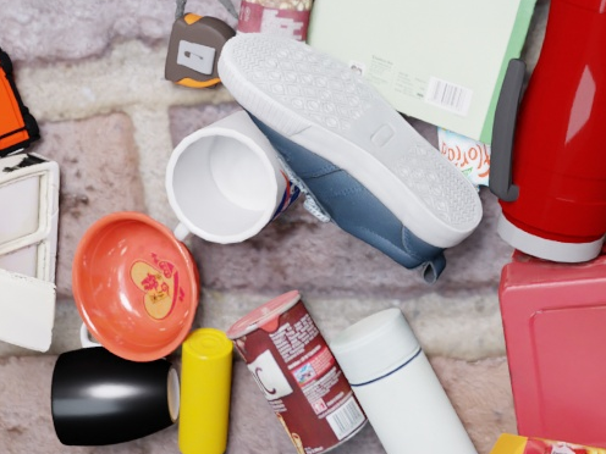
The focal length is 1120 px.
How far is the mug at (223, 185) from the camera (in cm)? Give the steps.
Opposite edges: (174, 233), (288, 175)
Physical size: about 10.3 cm
Size in the image = sqrt((288 - 174)^2 + (233 - 175)^2) = 128 px
Depth = focal length * physical size / size in the image = 1120 * 10.3 / 128 = 90.1 cm
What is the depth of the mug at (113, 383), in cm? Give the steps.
Opposite edges: (50, 385), (179, 385)
Physical size: about 11.4 cm
Size in the image = 179 - 50 = 129 px
Depth = focal length * physical size / size in the image = 1120 * 11.4 / 129 = 99.0 cm
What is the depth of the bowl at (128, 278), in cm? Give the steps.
Opposite edges: (134, 211), (134, 361)
Physical size: about 13.0 cm
Size in the image = 361 - 211 = 150 px
Depth = focal length * physical size / size in the image = 1120 * 13.0 / 150 = 97.1 cm
